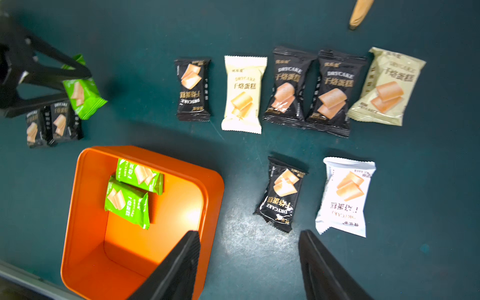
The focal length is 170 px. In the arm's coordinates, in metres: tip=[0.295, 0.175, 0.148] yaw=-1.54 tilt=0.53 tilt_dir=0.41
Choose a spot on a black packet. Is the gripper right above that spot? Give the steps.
Black packet: at (283, 193)
Where the gripper would land: (263, 191)
Offset right in the picture ≈ 0.026 m
Offset up in the picture ≈ 0.002 m
Picture right, in the arm's axes = (cos(yaw), sin(yaw)) = (cos(-1.54), sin(-1.54)) = (0.031, -1.000)
Picture up, in the arm's axes = (-sin(yaw), cos(yaw)) = (1.000, 0.031)
Move = offset right × picture right + offset up × picture up = 0.026 × (0.031, -1.000) + 0.002 × (1.000, 0.031) = (0.003, -0.026) m
Target = tip + move = (0.295, 0.175) + (0.003, -0.026) = (0.298, 0.149) m
Length of the move = √(0.003² + (-0.026)²) = 0.026 m
Lined up (within 0.02 m)? 0.026 ≥ 0.02, so no
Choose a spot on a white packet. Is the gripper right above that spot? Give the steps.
White packet: at (345, 196)
Where the gripper would land: (263, 191)
Offset right in the picture ≈ 0.097 m
Offset up in the picture ≈ 0.002 m
Picture right, in the arm's axes = (cos(yaw), sin(yaw)) = (cos(-1.54), sin(-1.54)) = (0.031, -1.000)
Picture up, in the arm's axes = (-sin(yaw), cos(yaw)) = (1.000, 0.031)
Move = offset right × picture right + offset up × picture up = 0.097 × (0.031, -1.000) + 0.002 × (1.000, 0.031) = (0.005, -0.097) m
Target = tip + move = (0.295, 0.175) + (0.005, -0.097) = (0.300, 0.078) m
Length of the move = √(0.005² + (-0.097)²) = 0.097 m
Lined up (within 0.02 m)? 0.097 ≥ 0.02, so no
